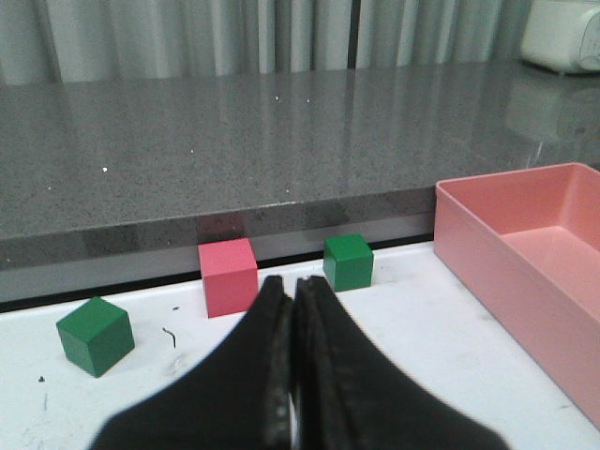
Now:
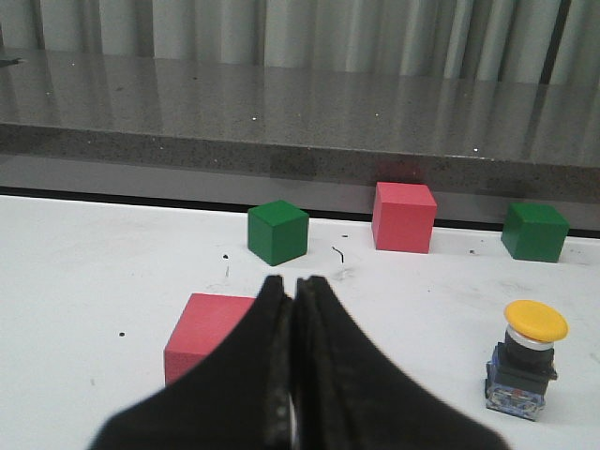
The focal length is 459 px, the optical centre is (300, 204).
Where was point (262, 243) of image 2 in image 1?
[80, 355]
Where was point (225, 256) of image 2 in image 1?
[41, 379]
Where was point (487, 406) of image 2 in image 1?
out of view
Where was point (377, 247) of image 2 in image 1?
[209, 316]
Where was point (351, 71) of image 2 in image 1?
[164, 77]
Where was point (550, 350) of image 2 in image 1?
hidden
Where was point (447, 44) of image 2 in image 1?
[258, 38]
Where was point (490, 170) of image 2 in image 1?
[303, 211]
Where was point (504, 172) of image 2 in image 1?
[316, 211]
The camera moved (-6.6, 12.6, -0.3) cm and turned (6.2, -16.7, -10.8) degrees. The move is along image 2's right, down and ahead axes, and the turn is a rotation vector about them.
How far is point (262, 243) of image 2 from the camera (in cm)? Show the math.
Same point in image 1: (80, 355)
Lens distortion: small
Corrected for the turn = (80, 355) rotated by (-6.2, 16.7, 10.8) degrees = (196, 365)
Shift in y = 365 - 243 = 122 px
Pixels from centre = 365 - 204 = 161 px
Depth = (focal length * move down - pixels from centre * move ahead) / shift = (459 * 12.6 - 161 * (-0.3)) / 122 = (5783.4 - (-48.3)) / 122 = 5831.7 / 122 = 47.8 cm
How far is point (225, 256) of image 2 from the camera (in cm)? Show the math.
Same point in image 1: (41, 379)
Lens distortion: small
Corrected for the turn = (41, 379) rotated by (-6.2, 16.7, 10.8) degrees = (160, 377)
Shift in y = 377 - 256 = 121 px
Pixels from centre = 377 - 204 = 173 px
Depth = (focal length * move down - pixels from centre * move ahead) / shift = (459 * 12.6 - 173 * (-0.3)) / 121 = (5783.4 - (-51.9)) / 121 = 5835.3 / 121 = 48.2 cm
